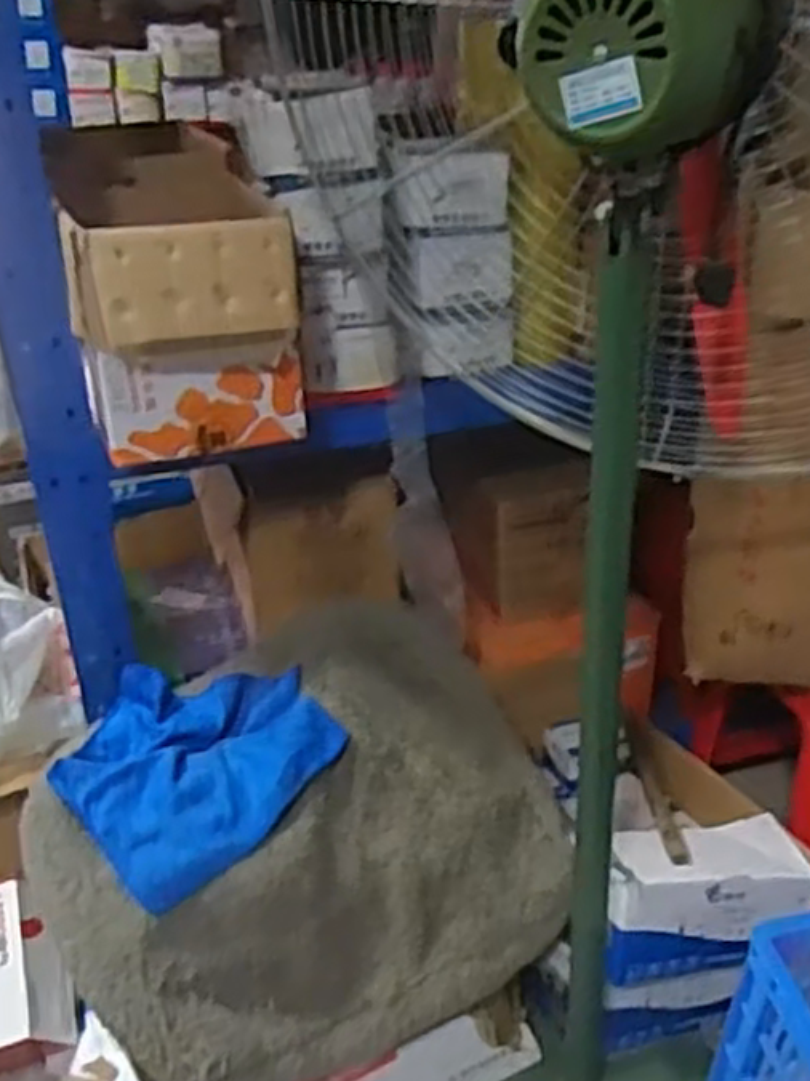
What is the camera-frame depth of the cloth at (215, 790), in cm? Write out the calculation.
Edges: (105, 860), (296, 671)
Physical size parallel to the image plane ≈ 29.1 cm
Size in pixels = √((296 - 105)² + (860 - 671)²) = 269 px
Focal length ≈ 1150 px
Distance from the camera = focal length · physical size / size in pixels = 1150 · 29.1 / 269 = 124.4 cm
